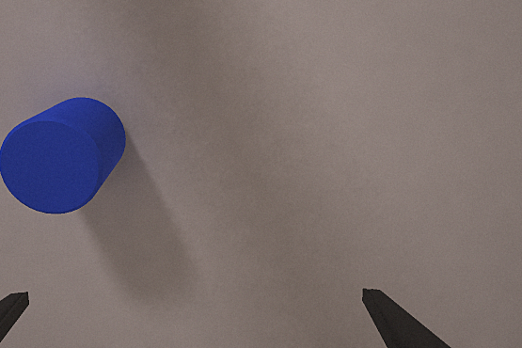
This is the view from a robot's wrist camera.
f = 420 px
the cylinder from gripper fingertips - 76 millimeters.
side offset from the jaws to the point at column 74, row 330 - Left: 75 millimeters.
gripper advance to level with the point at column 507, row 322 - 98 millimeters.
